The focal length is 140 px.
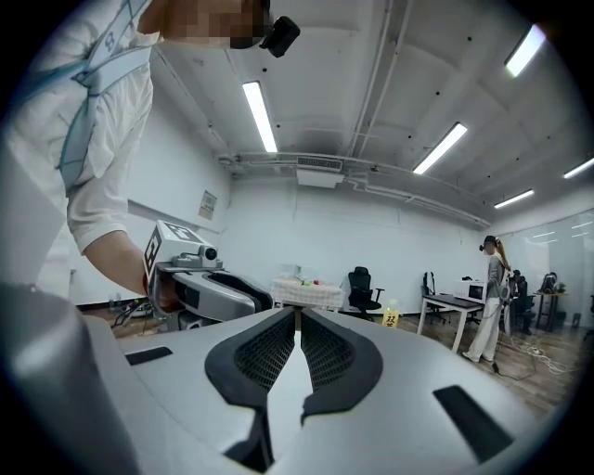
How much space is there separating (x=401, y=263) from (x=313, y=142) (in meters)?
3.396

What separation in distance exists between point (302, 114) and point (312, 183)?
142.7 centimetres

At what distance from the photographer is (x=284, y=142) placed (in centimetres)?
257.4

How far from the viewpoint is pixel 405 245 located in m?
2.961

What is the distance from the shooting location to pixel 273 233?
10.362ft

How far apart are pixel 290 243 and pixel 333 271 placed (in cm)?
112.8

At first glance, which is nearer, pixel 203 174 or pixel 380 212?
pixel 203 174

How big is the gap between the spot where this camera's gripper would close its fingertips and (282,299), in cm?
197.2

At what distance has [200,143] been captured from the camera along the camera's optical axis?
207.0cm

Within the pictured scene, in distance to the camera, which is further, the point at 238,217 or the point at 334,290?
the point at 238,217

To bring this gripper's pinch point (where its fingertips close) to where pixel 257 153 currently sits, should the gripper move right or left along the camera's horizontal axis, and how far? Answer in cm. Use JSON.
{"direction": "left", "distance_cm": 77.6}

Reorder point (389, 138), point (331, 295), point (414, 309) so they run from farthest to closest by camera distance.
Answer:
point (414, 309)
point (389, 138)
point (331, 295)

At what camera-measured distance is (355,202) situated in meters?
3.168

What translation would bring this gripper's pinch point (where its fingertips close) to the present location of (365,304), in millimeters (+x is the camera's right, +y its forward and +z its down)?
(1286, 2276, 1220)

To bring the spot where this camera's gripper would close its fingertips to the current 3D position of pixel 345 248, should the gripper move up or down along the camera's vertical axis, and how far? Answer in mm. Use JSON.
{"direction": "down", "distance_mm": 169}

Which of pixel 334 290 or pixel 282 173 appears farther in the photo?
pixel 282 173

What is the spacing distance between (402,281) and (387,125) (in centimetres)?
338.2

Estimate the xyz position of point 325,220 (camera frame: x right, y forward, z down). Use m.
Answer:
(0.617, 3.144, -0.411)

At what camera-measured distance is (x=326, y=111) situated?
1.812 meters

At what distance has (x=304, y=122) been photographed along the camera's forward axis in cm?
207.9

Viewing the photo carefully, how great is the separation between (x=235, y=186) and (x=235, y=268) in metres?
2.089

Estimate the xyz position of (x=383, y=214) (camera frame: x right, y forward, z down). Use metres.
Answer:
(2.090, 3.091, -0.577)

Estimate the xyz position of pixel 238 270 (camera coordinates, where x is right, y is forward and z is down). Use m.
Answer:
(-1.409, 3.083, 0.753)

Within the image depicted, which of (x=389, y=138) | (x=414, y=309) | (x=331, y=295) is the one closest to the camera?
(x=331, y=295)

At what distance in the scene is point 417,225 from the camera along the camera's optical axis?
299.6 cm

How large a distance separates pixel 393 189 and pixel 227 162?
3717 mm

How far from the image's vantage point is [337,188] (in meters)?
3.234
